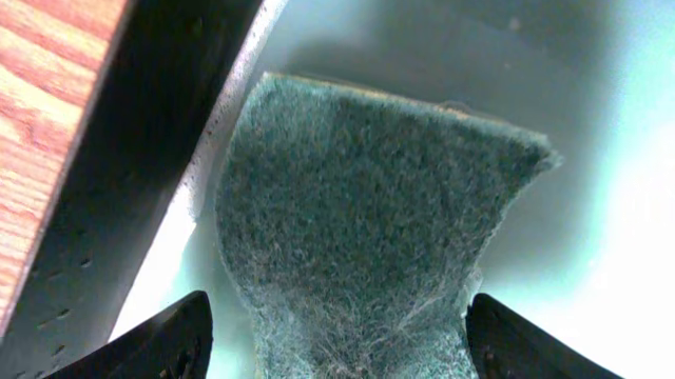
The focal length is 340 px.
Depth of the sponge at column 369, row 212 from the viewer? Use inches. around 2.9 in
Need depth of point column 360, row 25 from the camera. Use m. around 0.089 m
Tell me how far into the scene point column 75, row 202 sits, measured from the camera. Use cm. around 6.2 cm
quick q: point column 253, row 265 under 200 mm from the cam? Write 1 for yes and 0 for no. 1
